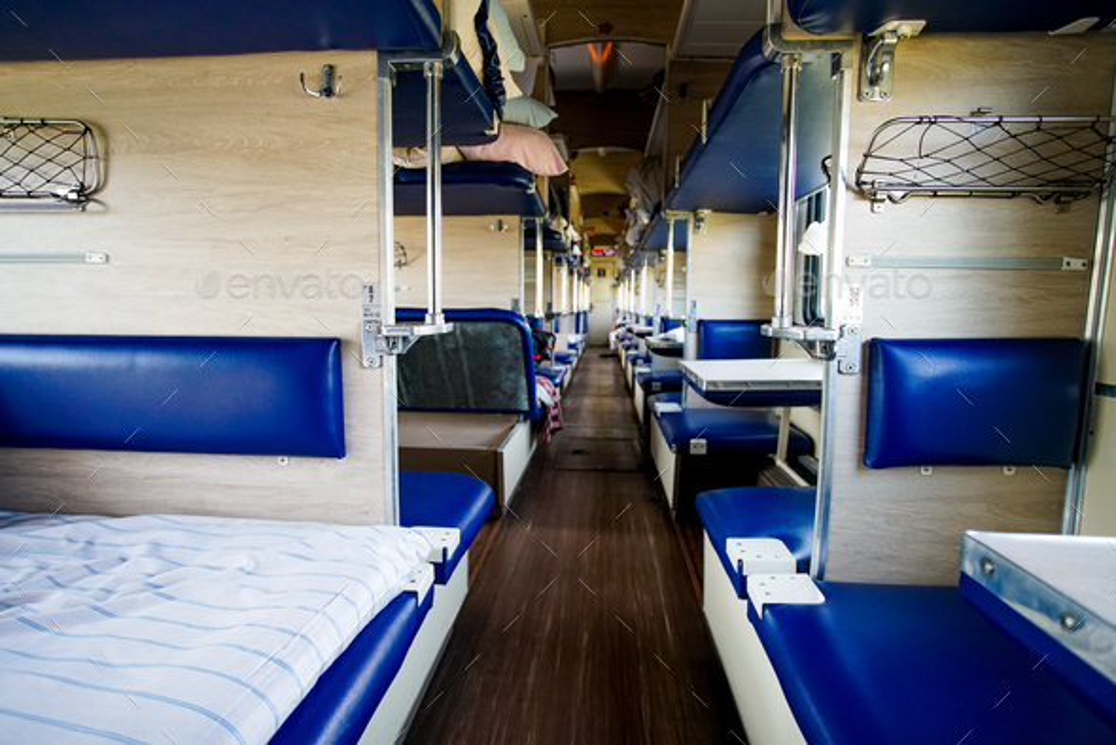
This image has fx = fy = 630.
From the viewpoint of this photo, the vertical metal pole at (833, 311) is 119.2 cm away.
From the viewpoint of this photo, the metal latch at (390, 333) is 124.7 cm away.
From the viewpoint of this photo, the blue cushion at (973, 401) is 117.2 cm away.
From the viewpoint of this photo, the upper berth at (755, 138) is 177.4 cm away.
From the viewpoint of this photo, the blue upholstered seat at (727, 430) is 224.4 cm away.
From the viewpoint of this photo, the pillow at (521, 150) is 242.3 cm away.
